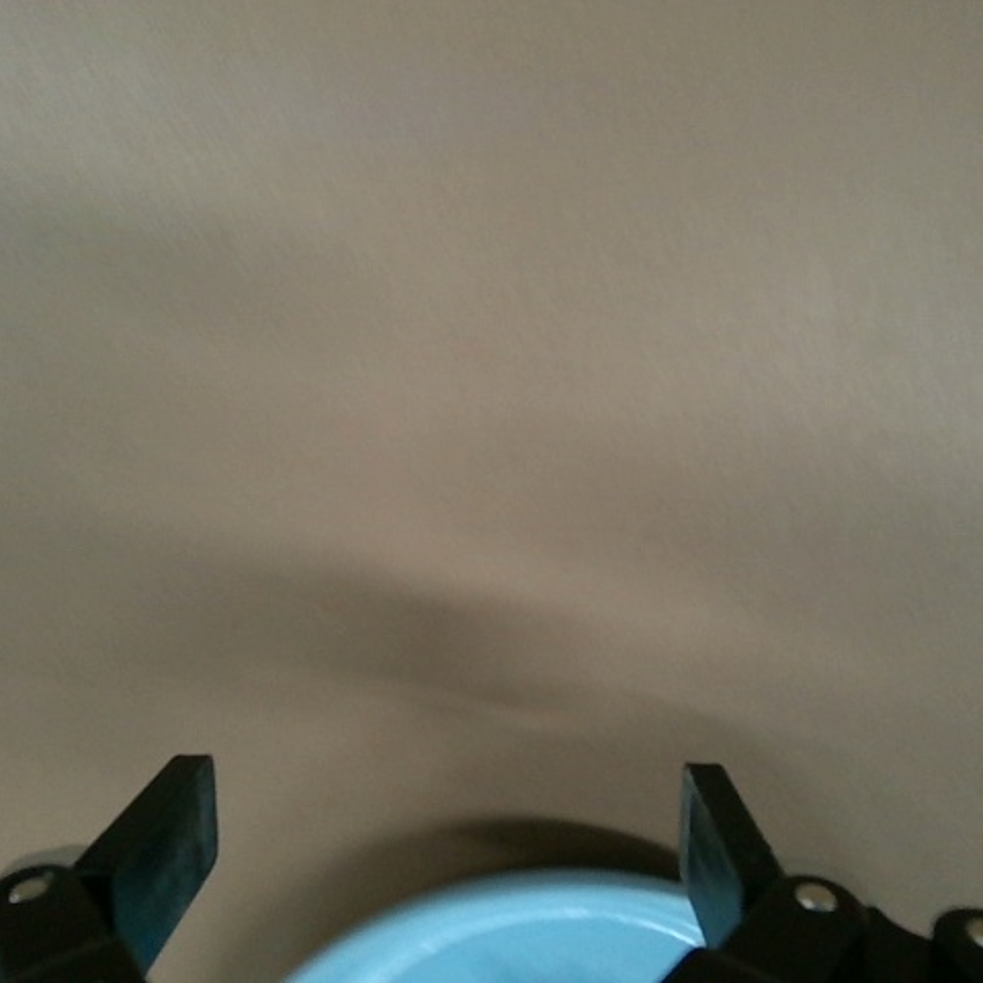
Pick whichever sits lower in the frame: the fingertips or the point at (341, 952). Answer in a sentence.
The point at (341, 952) is lower in the frame.
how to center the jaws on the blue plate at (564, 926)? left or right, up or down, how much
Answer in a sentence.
The alignment correction needed for the blue plate in the gripper's own frame is 2.8 cm right and 5.8 cm down.
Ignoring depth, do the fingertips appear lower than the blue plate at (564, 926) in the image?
No.
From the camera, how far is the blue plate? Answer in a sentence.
Measured from the camera, the blue plate is 21.5 cm away.
